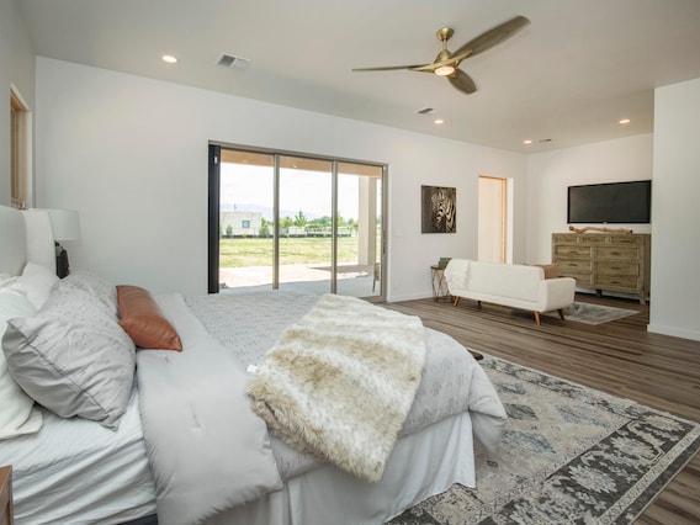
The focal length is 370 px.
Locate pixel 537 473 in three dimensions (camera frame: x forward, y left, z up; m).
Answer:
(1.86, -0.91, -1.03)

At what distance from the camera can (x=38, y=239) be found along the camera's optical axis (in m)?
2.43

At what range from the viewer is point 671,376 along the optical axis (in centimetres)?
315

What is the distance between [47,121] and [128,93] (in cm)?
81

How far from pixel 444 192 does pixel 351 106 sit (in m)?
2.49

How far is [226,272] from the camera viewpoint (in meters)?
4.64

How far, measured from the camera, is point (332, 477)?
1407 millimetres

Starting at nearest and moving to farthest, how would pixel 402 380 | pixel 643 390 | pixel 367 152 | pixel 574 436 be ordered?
1. pixel 402 380
2. pixel 574 436
3. pixel 643 390
4. pixel 367 152

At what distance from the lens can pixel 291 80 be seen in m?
4.03

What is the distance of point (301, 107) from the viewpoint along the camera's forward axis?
4.95 meters

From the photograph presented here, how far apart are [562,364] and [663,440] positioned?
1.22 metres

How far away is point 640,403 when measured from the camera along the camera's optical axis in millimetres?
2619

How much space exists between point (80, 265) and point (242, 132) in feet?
7.62

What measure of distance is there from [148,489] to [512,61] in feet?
13.7

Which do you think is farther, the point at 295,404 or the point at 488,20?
the point at 488,20

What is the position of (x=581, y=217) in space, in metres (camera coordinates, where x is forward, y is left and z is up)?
(7.26, -4.35, 0.85)

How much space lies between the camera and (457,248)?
6938mm

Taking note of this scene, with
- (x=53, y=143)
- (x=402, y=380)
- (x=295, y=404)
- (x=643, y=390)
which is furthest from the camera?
(x=53, y=143)

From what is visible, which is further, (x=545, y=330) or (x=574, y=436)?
(x=545, y=330)

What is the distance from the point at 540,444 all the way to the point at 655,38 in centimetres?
347

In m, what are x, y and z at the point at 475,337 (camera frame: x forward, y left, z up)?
(4.20, -1.38, -0.83)

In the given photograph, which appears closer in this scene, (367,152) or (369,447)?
(369,447)

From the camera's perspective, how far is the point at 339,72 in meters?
3.85
